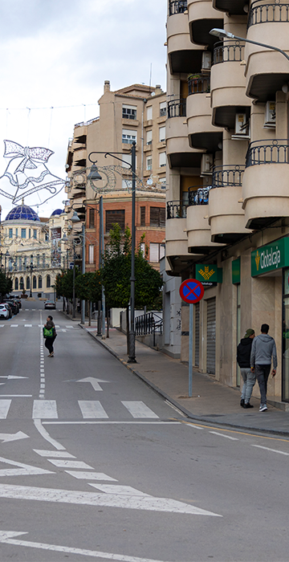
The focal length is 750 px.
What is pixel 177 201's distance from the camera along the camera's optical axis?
26.6 m

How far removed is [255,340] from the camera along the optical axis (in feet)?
52.2

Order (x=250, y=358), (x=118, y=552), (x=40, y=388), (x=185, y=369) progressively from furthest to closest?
(x=185, y=369) > (x=40, y=388) > (x=250, y=358) > (x=118, y=552)

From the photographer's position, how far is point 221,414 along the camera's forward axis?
51.6 feet

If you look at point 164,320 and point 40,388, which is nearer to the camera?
point 40,388

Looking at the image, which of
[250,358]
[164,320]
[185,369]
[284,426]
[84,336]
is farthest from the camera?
[84,336]

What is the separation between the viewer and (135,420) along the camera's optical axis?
1525 cm

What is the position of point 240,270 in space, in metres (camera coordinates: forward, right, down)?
(20.70, 2.66, -0.28)

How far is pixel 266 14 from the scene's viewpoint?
16297 millimetres

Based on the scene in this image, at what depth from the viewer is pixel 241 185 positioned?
19.3 m

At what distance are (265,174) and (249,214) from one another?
3.11 feet

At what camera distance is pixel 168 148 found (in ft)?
88.1

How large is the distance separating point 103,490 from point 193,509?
1255 millimetres

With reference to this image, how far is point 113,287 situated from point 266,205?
19.6m

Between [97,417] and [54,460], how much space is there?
5.74 metres

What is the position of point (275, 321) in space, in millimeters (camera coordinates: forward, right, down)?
(18422, 3243, 1002)

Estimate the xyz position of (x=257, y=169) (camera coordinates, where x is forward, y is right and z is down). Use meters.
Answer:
(15.88, 2.40, -2.37)

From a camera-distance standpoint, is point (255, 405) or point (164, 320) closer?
point (255, 405)

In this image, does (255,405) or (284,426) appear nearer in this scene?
(284,426)

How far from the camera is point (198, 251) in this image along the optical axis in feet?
78.8

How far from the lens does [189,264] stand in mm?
29781

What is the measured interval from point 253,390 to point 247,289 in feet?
8.60

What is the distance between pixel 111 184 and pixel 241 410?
2032 centimetres
